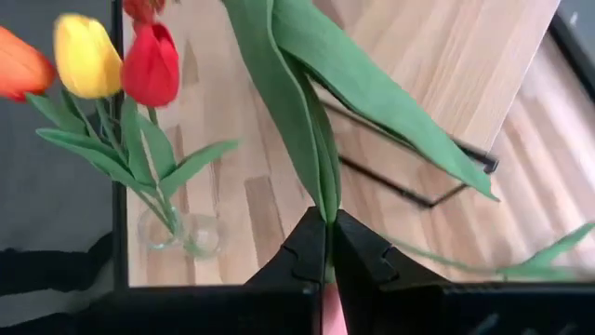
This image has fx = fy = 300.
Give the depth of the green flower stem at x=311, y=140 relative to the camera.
Approx. 8.8 centimeters
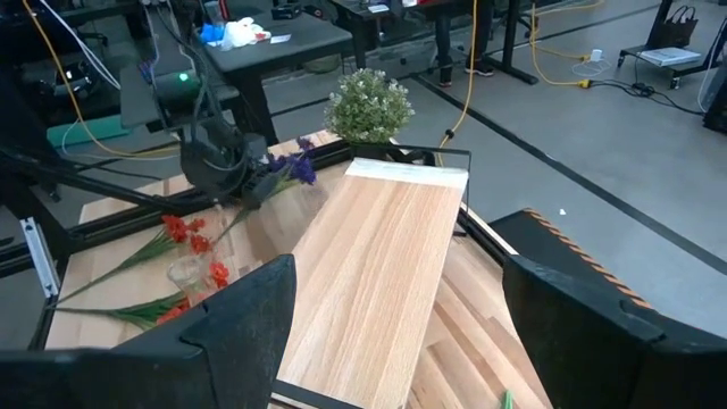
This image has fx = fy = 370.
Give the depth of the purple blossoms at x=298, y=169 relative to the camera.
Approx. 72.1 centimeters
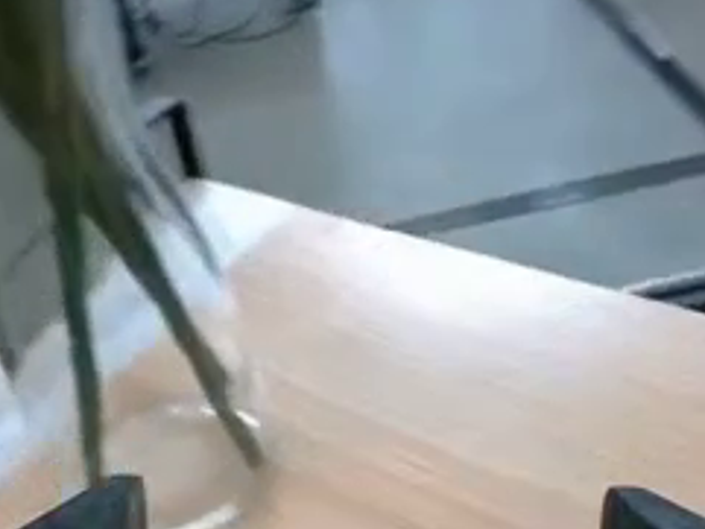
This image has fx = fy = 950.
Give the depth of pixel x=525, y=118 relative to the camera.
Approx. 239.1 centimeters
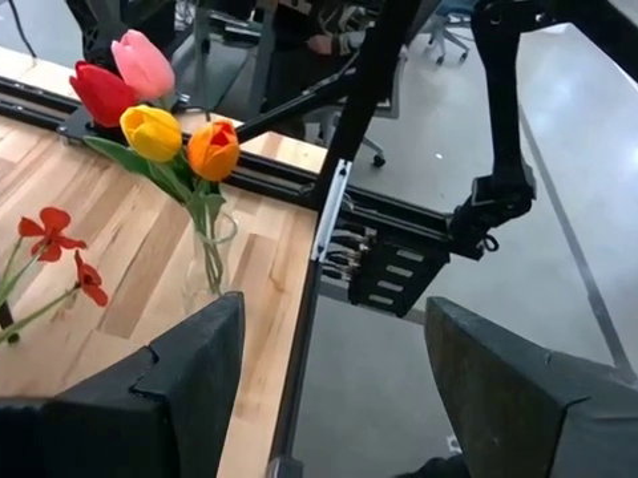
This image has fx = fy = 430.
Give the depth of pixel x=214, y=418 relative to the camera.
Approx. 8.1 centimeters
